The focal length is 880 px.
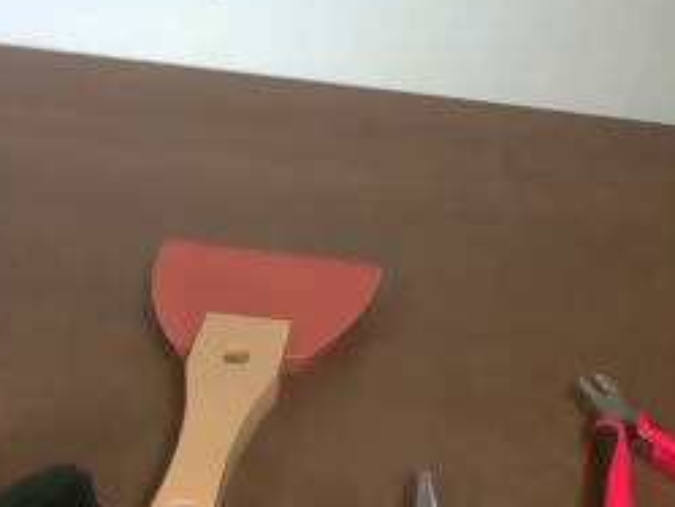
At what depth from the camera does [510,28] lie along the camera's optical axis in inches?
23.61

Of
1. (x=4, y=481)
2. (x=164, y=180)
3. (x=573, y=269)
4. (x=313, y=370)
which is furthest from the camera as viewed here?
(x=164, y=180)

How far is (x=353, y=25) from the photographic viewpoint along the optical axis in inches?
24.03

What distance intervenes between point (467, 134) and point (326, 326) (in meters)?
0.245

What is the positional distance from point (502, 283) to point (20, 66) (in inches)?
14.00

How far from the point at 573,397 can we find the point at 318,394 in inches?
4.24

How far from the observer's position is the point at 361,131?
0.573 metres

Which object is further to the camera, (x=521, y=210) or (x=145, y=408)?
(x=521, y=210)

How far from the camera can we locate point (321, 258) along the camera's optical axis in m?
0.421

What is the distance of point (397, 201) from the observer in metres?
0.503

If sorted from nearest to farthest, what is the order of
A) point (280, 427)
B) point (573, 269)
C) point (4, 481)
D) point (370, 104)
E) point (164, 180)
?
point (4, 481)
point (280, 427)
point (573, 269)
point (164, 180)
point (370, 104)

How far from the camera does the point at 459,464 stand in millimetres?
338

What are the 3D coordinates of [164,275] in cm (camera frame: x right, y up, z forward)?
(-7.2, -0.9, 40.4)

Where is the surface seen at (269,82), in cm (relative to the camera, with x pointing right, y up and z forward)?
(-4.4, 11.8, 62.1)

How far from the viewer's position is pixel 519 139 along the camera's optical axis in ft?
1.910

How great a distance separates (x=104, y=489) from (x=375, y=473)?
0.091m

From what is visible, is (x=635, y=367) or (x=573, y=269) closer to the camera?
(x=635, y=367)

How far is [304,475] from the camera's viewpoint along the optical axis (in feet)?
1.087

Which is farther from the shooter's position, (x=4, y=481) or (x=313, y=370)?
(x=313, y=370)

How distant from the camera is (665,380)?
0.385m

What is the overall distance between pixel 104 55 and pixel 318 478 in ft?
1.320

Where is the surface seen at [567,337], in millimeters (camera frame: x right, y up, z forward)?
(109, -40, 408)

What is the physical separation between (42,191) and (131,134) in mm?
77
